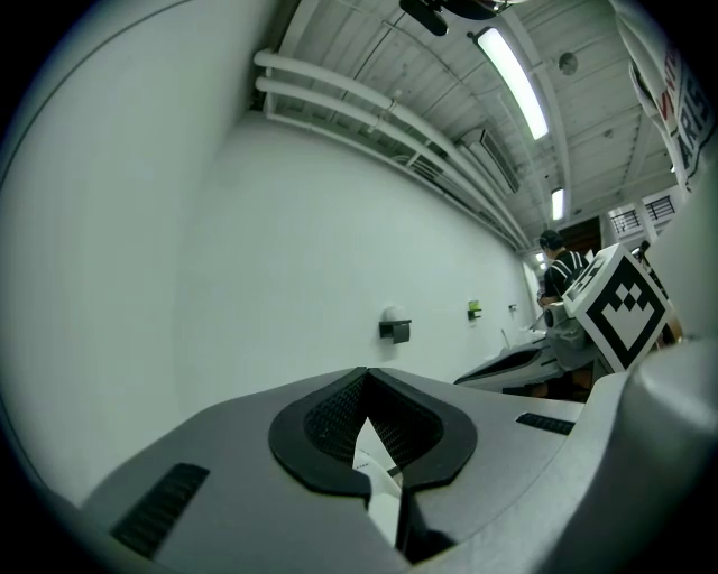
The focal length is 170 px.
depth reading for pixel (257, 360): 25.4 in
camera proximity pixel (451, 218) vs pixel (287, 309): pixel (287, 309)
distance camera to pixel (480, 377): 5.0 in
distance from camera to pixel (304, 294): 32.5 in
